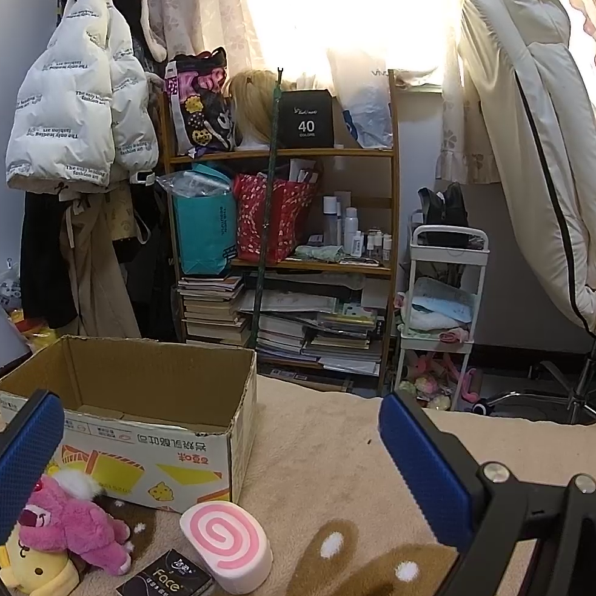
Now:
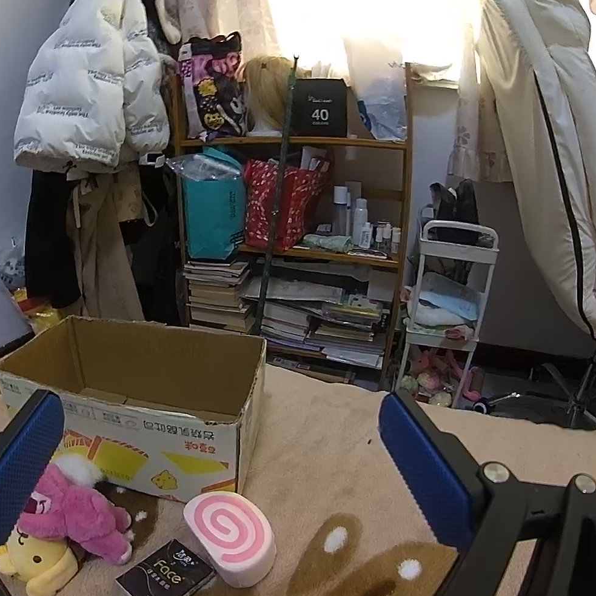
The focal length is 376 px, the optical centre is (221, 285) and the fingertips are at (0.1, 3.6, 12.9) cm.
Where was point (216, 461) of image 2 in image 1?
[210, 472]
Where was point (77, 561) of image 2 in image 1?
[78, 572]
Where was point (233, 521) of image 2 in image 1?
[228, 529]
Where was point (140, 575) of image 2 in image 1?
[139, 585]
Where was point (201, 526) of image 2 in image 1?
[197, 535]
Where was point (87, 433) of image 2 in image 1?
[83, 448]
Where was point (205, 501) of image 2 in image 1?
[200, 510]
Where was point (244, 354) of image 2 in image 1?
[235, 367]
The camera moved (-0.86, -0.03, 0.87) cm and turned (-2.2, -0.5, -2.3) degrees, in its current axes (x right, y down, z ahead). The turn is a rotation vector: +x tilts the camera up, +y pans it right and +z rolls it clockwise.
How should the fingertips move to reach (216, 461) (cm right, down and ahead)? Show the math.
Match in image 1: (210, 472)
Lens distortion: too large to triangulate
Estimated depth ≈ 27.4 cm
Right of the camera ≈ -0.4 cm
Down from the camera ≈ 14.0 cm
From the fingertips = (right, down, depth) − fingertips = (-0.4, 14.0, 27.4) − (0.1, 3.6, 12.9) = (-0.5, 10.4, 14.5) cm
Between the fingers? no
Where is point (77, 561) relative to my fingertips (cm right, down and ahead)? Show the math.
Match in image 1: (78, 572)
Lens distortion: too large to triangulate
Estimated depth ≈ 23.2 cm
Right of the camera ≈ -12.0 cm
Down from the camera ≈ 23.0 cm
From the fingertips = (right, down, depth) − fingertips = (-12.0, 23.0, 23.2) − (0.1, 3.6, 12.9) = (-12.1, 19.4, 10.3) cm
Between the fingers? no
